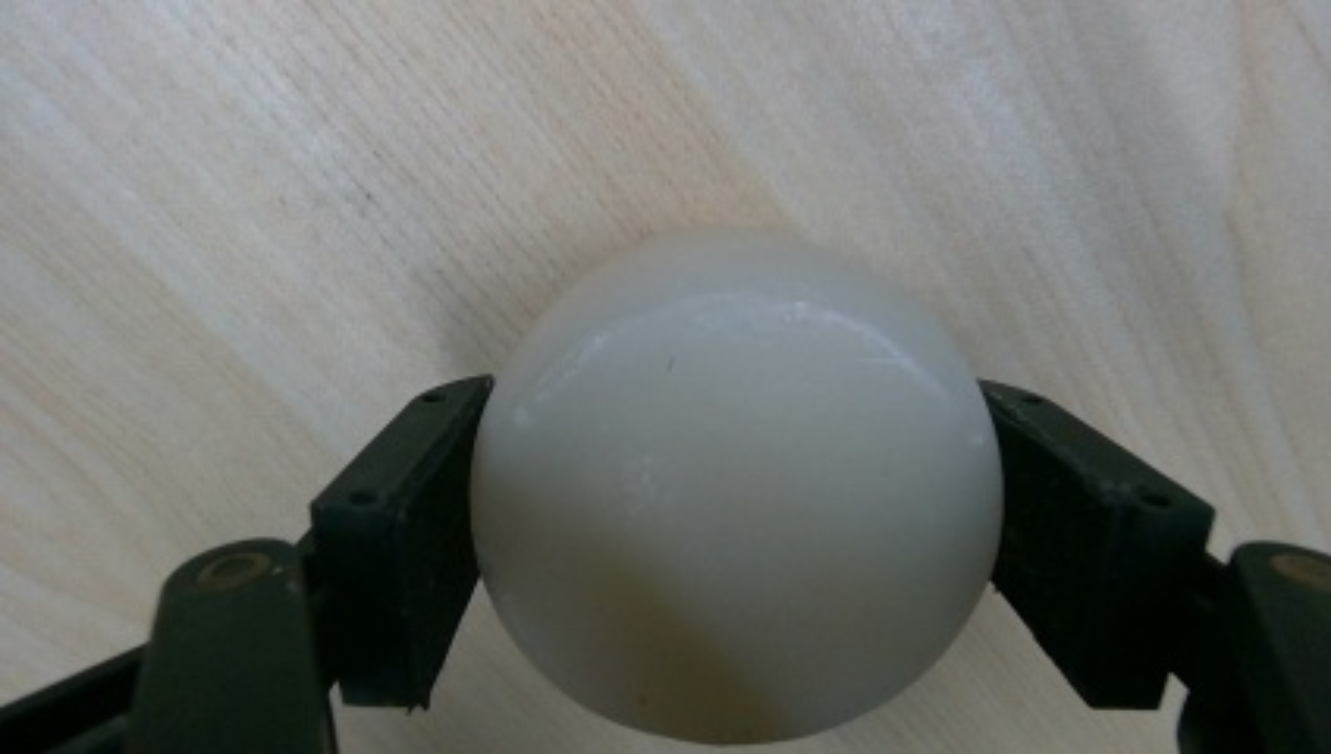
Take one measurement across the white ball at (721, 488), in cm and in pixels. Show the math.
True size ≈ 6.3 cm
Endpoints: (472, 488), (999, 488)
Apparent size = 999 - 472 = 527 px
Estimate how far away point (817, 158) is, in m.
0.10
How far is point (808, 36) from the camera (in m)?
0.10
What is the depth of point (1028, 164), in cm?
10.2
